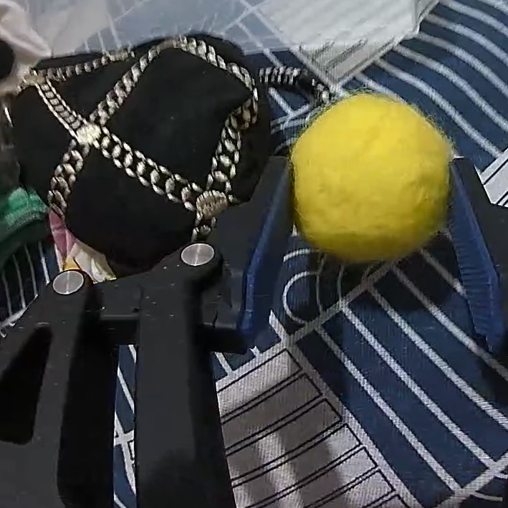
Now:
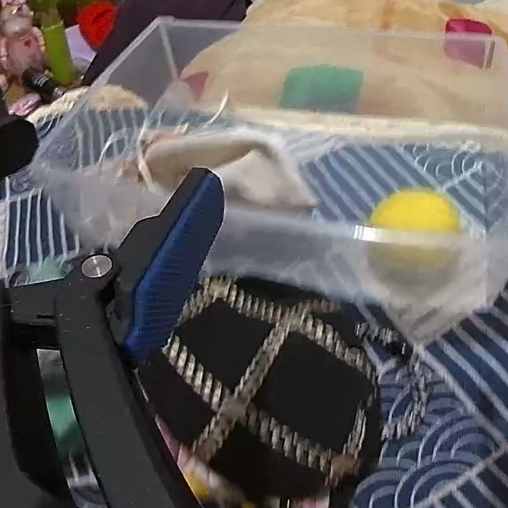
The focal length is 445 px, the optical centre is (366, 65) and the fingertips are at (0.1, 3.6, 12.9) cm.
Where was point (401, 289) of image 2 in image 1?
[316, 33]
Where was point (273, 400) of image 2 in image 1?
[131, 123]
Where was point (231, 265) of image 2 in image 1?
[137, 36]
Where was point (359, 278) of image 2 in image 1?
[270, 29]
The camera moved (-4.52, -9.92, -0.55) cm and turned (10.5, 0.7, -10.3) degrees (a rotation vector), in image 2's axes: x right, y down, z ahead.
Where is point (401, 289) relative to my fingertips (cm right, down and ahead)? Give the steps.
Match in image 1: (316, 33)
Lens distortion: too large to triangulate
Depth ~ 19.1 cm
Right of the camera ~ 1.7 cm
Down from the camera ~ 10.6 cm
From the fingertips = (right, down, depth) - fingertips = (1.7, 10.6, 19.1) - (0.1, 3.6, 12.9) = (1.6, 7.0, 6.2) cm
Is that point where the fingertips would close? no
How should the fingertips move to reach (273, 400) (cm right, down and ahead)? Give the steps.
Match in image 1: (131, 123)
Lens distortion: too large to triangulate
Depth ~ 12.7 cm
Right of the camera ~ -3.4 cm
Down from the camera ~ 12.4 cm
From the fingertips = (right, down, depth) - fingertips = (-3.4, 12.4, 12.7) - (0.1, 3.6, 12.9) = (-3.5, 8.8, -0.2) cm
Is that point where the fingertips would close? no
